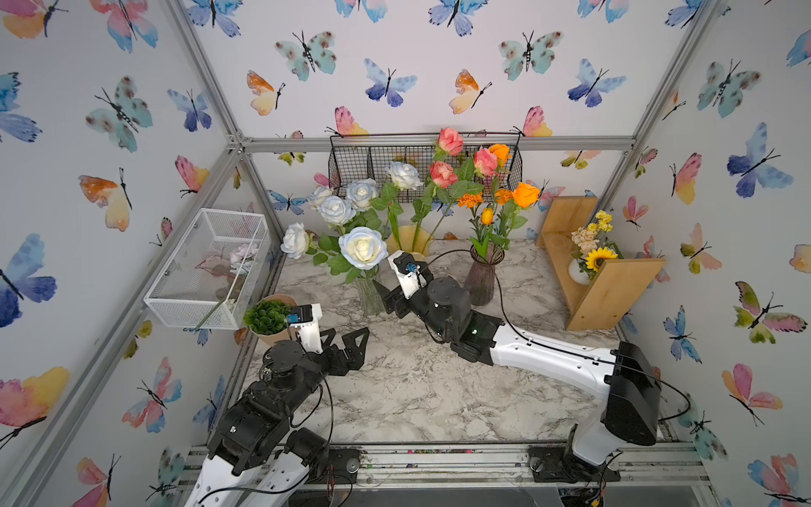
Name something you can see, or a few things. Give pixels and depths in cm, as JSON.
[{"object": "orange marigold flower", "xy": [469, 201], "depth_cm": 84.8}, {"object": "pink rose tall stem", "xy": [450, 140], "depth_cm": 81.0}, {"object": "orange yellow tulip", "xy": [488, 216], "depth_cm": 86.1}, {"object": "pink rose", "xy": [485, 160], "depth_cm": 78.1}, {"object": "white blue rose", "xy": [296, 242], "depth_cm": 71.8}, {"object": "pink rose", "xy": [443, 174], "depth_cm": 81.6}]
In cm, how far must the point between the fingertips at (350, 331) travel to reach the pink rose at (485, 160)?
51.5
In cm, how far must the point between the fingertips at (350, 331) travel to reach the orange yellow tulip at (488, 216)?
47.0
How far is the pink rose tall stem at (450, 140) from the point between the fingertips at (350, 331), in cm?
53.0
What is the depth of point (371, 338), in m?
0.97
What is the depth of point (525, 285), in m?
1.10
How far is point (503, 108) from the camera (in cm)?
90.9
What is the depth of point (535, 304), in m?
1.06
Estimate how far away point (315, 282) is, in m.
1.11
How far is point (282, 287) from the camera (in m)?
1.09
